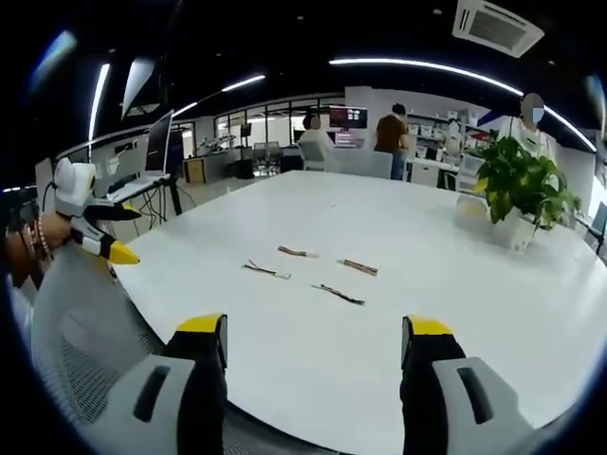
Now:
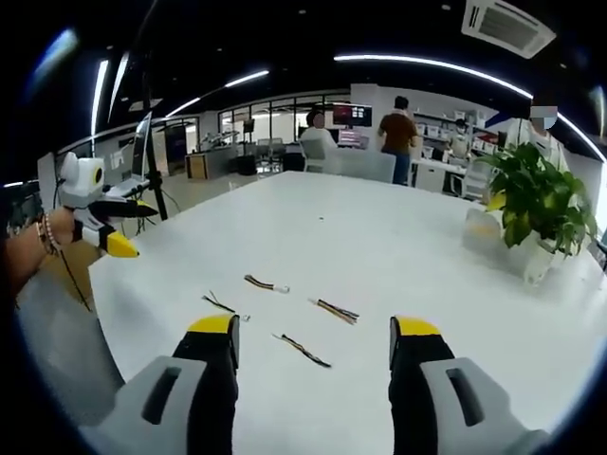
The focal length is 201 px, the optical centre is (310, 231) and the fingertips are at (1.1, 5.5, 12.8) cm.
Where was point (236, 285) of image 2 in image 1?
[272, 254]
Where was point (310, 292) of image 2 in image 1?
[336, 255]
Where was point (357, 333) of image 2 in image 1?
[379, 281]
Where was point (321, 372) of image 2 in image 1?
[357, 308]
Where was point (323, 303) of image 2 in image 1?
[349, 262]
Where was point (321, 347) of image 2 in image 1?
[354, 290]
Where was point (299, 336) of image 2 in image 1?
[334, 284]
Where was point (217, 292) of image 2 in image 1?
[255, 260]
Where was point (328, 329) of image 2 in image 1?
[357, 279]
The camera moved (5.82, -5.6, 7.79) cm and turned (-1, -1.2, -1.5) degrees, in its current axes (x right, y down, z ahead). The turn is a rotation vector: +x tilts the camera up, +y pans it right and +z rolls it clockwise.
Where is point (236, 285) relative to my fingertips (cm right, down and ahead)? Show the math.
Same point in image 1: (272, 254)
Lens distortion: too large to triangulate
Estimated depth ≈ 32.7 cm
Right of the camera ≈ -13.0 cm
Down from the camera ≈ 9.6 cm
Offset = (right, down, depth) − fingertips = (-13.0, 9.6, 32.7) − (1.1, 5.5, 12.8) = (-14.1, 4.1, 19.9) cm
If I closed now, would that point be between the fingertips? no
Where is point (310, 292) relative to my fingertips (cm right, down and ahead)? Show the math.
Same point in image 1: (336, 255)
Lens distortion: small
Without the rotation = (336, 255) rotated by (1, 1.2, 1.5) degrees = (340, 252)
Disparity in y = 252 − 292 = -40 px
Pixels from centre = 252 − 231 = 21 px
Depth = (focal length × move down − pixels from centre × move ahead) / disparity = (201 × (-5.6) − 21 × 7.79) / (-40) = (-1125.6 − 163.59) / (-40) = -1289.19 / (-40) = 32.2 cm
Right of the camera ≈ 0.0 cm
Down from the camera ≈ 10.1 cm
Offset = (right, down, depth) − fingertips = (0.0, 10.1, 32.2) − (1.1, 5.5, 12.8) = (-1.1, 4.6, 19.4) cm
If I closed now, would that point be between the fingertips? no
